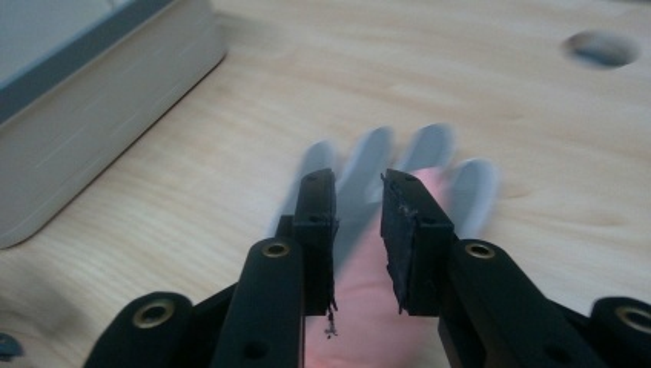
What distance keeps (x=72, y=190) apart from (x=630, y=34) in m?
0.46

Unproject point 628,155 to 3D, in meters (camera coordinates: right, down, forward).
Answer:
(0.198, -0.018, 0.215)

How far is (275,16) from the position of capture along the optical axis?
35.5 centimetres

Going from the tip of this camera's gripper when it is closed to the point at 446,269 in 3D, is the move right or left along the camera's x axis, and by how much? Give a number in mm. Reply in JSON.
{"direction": "right", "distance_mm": 19}

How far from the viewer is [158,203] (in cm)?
23.3

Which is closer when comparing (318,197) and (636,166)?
(318,197)

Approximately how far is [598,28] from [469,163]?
22.4 centimetres

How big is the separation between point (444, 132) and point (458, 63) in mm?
118

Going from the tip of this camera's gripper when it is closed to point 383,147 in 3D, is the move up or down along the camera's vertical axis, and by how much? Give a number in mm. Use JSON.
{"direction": "up", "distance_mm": 29}

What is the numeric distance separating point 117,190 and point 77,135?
0.147 feet

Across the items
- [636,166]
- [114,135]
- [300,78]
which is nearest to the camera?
[636,166]

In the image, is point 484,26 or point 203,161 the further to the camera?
point 484,26

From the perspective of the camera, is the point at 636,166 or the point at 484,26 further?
the point at 484,26

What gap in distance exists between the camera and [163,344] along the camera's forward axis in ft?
0.17

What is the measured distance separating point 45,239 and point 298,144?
0.18 metres

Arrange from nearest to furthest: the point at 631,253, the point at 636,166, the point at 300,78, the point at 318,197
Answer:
the point at 318,197
the point at 631,253
the point at 636,166
the point at 300,78

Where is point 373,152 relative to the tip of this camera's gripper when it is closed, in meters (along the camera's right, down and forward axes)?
(0.022, -0.026, 0.098)

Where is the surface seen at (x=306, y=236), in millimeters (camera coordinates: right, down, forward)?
(-4, 12, 77)

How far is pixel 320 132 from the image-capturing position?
0.25m

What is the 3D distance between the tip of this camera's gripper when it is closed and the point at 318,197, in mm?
26

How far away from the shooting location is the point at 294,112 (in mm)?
269

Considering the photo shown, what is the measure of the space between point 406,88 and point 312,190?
0.21 meters

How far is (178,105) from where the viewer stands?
0.29 meters

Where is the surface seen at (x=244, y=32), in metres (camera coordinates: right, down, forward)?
(-0.082, -0.155, 0.342)

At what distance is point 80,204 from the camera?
238 mm

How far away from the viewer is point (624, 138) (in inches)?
8.77

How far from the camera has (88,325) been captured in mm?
189
